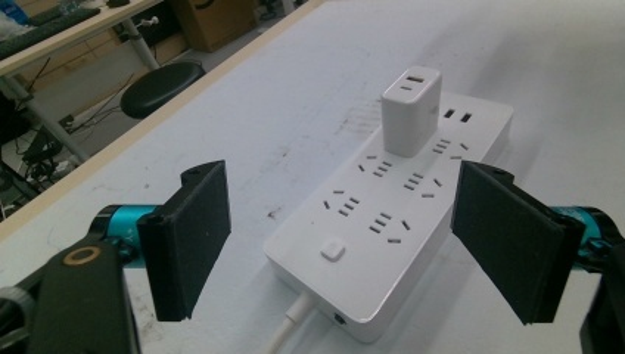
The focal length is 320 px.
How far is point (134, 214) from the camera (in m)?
0.078
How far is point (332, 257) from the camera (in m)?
0.193
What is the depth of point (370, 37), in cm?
47.7
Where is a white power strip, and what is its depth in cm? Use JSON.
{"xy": [350, 250], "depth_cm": 19.7}
